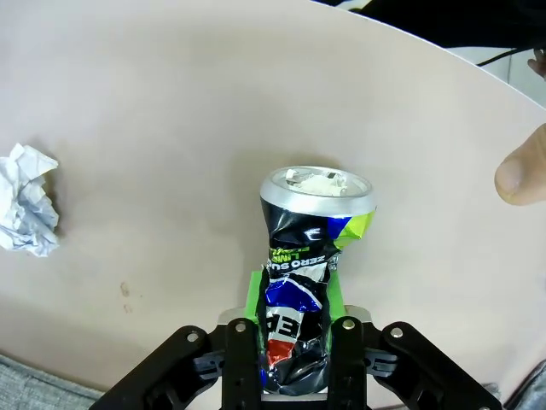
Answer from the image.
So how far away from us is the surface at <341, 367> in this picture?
0.084 meters
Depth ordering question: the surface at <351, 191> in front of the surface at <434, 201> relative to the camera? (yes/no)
yes
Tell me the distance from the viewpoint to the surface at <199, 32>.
0.127 meters
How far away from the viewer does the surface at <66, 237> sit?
0.149 meters
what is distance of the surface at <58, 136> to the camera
0.132 meters
